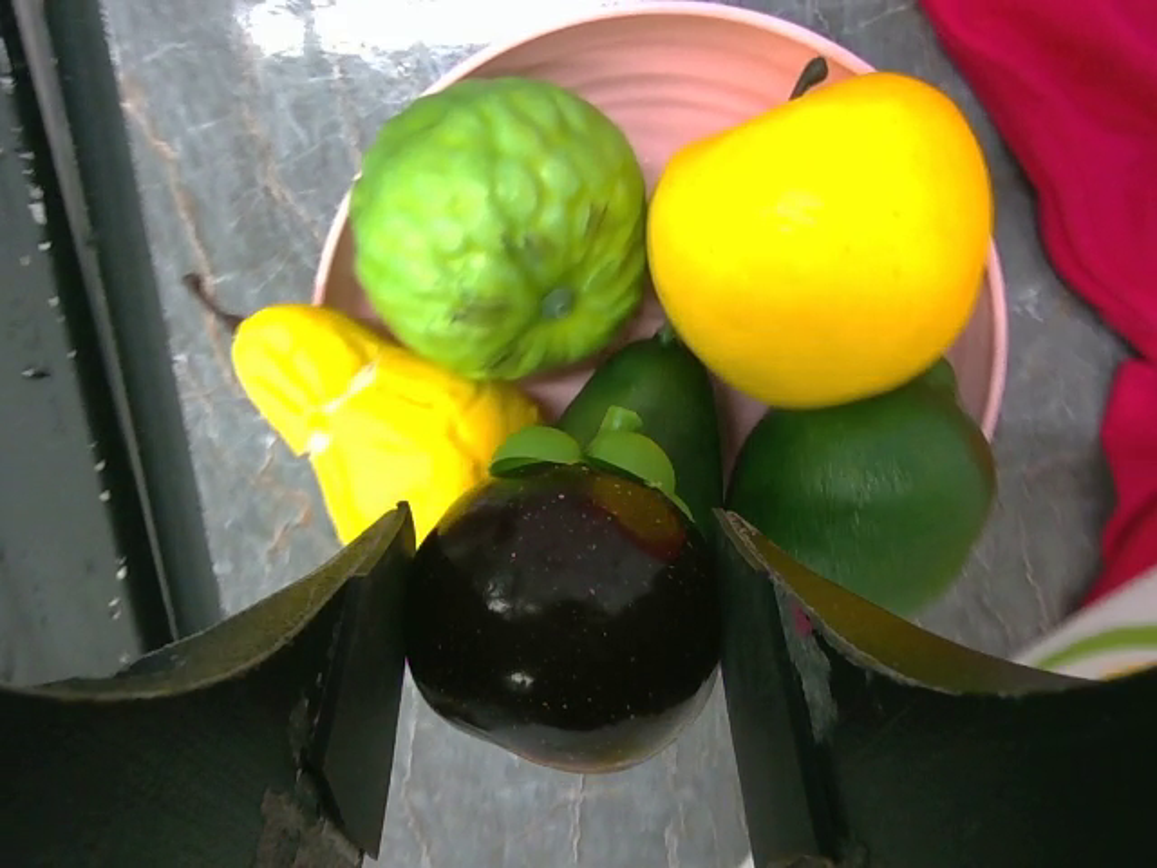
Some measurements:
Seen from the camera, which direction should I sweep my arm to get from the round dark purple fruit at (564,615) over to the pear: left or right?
left
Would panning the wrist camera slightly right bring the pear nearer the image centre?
no
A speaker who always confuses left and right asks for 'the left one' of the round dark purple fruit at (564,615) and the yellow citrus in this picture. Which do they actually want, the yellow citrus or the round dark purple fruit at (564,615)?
the yellow citrus
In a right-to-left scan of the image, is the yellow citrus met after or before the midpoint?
before
